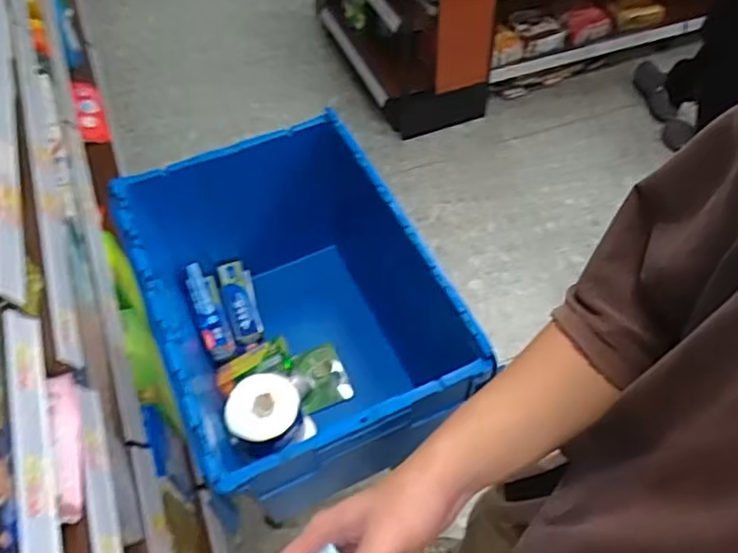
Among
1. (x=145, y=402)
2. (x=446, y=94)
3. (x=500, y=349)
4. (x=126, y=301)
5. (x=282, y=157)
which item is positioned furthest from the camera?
(x=446, y=94)

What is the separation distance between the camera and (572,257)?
7.201ft

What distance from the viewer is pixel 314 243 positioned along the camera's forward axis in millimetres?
1412

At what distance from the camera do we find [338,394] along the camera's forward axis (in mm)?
1262

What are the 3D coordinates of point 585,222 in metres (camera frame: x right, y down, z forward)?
(0.784, -0.195, 2.264)

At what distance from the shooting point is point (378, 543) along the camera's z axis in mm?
368

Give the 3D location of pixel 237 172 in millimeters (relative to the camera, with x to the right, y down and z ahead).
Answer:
(-248, -197, 1211)

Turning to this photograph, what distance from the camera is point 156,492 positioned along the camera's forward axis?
1.26m

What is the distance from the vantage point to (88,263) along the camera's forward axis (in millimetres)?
1445

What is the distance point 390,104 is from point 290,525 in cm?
157.7

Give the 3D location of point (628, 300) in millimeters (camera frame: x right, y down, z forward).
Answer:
(188, 18, 450)

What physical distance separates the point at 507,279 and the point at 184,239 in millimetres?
1186

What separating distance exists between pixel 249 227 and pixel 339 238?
19.3 cm

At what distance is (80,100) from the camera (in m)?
2.25

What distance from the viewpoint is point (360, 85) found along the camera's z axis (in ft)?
9.19

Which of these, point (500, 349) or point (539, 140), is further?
point (539, 140)

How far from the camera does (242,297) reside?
1.35 metres

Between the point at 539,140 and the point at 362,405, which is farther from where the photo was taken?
the point at 539,140

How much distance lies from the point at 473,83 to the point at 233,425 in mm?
1900

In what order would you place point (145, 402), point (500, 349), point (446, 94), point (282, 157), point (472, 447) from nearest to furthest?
point (472, 447)
point (282, 157)
point (145, 402)
point (500, 349)
point (446, 94)

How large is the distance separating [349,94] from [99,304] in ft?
5.78

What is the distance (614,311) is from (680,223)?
0.08 meters

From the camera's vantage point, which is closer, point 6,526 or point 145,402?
point 6,526
